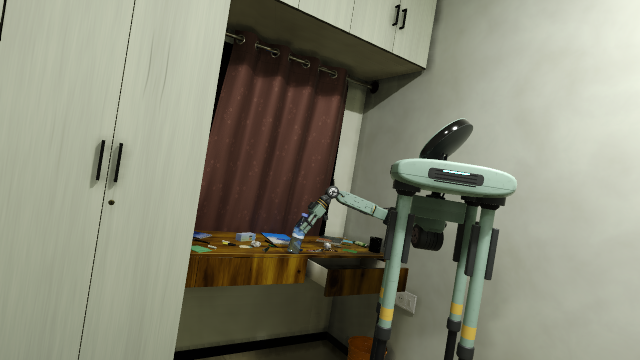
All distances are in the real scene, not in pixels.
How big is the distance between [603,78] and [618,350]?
1.029 meters

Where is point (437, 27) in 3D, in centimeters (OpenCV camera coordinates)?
(71.0, -92.1, 216.1)

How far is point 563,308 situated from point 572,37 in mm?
1140

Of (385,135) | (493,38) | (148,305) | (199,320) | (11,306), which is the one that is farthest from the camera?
(385,135)

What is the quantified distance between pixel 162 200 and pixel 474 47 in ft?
5.706

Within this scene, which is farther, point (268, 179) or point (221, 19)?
point (268, 179)

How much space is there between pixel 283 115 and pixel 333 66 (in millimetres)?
511

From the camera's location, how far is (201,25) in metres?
1.428

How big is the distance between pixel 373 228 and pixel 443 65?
1.099 meters

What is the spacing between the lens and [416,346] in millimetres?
1990

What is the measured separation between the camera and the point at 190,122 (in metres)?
1.440

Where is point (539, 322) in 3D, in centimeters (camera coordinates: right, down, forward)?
(92.2, 59.9, 150.3)

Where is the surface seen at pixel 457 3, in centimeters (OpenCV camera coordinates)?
(79.3, -101.8, 206.3)

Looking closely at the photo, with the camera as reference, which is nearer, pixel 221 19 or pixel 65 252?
pixel 65 252

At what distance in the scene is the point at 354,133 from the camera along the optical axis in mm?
2611

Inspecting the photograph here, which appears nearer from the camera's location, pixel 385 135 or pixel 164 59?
pixel 164 59

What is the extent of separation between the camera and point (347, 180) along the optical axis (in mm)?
2617

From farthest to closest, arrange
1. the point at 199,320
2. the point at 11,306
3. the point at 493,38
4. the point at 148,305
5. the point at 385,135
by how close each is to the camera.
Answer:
the point at 385,135
the point at 199,320
the point at 493,38
the point at 148,305
the point at 11,306

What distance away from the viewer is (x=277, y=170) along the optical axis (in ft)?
7.469

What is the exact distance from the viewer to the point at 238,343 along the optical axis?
2249mm

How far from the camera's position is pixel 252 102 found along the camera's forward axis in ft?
6.975

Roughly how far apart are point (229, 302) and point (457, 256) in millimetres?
1424

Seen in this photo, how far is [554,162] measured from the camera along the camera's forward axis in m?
1.535
